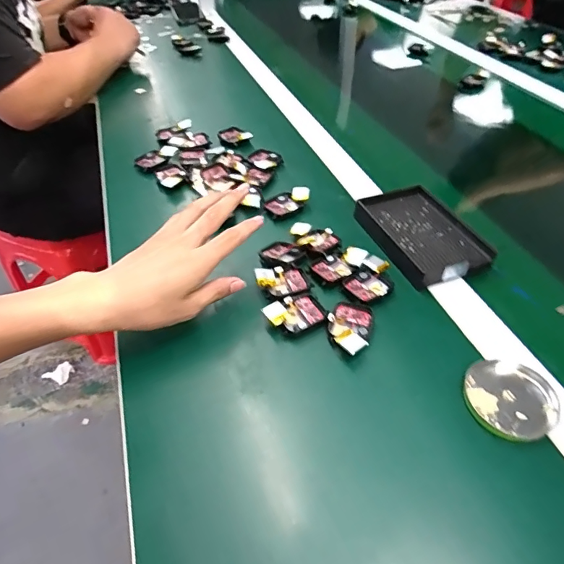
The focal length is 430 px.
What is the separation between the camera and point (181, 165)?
597 millimetres

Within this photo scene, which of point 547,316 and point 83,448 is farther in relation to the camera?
point 83,448

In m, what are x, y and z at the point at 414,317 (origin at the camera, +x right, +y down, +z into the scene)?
(0.121, 0.033, 0.396)

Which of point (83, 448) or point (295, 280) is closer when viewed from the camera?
point (295, 280)

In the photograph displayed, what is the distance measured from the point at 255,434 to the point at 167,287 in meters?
0.134

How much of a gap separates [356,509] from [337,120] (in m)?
1.486

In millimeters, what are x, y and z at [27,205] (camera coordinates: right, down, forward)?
(-515, -155, 880)

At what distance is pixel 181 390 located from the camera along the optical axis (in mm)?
363

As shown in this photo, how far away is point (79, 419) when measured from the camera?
1.132m

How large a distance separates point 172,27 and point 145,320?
1.037 meters

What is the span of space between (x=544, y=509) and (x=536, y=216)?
966 mm

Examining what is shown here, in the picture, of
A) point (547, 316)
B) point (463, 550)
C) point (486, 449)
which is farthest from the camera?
point (547, 316)

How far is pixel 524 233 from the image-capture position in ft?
3.609

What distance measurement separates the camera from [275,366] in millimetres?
372

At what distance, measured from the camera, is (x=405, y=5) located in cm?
123.7

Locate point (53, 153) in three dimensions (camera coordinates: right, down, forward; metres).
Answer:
(-0.433, -0.243, 0.822)

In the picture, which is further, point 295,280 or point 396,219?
point 396,219

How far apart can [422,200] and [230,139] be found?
302 mm

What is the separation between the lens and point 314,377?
1.195ft

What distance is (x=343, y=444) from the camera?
324 mm

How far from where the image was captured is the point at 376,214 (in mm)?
497

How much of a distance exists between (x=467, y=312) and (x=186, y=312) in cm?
25.5

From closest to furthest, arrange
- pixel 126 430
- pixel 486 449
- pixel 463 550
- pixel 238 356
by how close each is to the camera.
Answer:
pixel 463 550 < pixel 486 449 < pixel 126 430 < pixel 238 356
